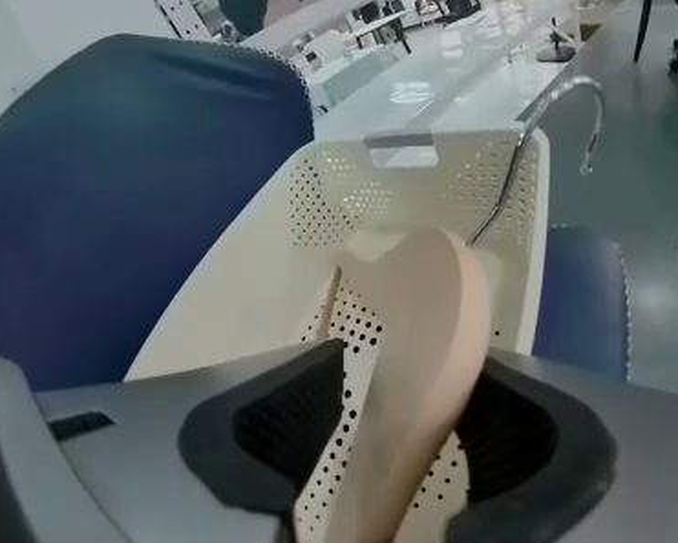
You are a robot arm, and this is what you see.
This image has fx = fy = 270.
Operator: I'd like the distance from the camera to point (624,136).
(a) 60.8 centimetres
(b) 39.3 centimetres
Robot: (a)
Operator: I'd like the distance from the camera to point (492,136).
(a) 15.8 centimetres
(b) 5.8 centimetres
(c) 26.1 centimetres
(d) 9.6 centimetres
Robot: (a)
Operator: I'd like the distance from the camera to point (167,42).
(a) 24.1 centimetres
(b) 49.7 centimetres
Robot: (a)
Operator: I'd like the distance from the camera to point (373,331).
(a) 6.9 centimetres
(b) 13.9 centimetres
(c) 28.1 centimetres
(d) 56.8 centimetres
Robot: (c)
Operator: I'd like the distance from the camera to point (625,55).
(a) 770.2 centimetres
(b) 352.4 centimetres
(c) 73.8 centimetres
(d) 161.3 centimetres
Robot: (c)
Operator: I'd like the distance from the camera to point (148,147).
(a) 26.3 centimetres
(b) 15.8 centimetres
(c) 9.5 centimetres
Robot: (a)
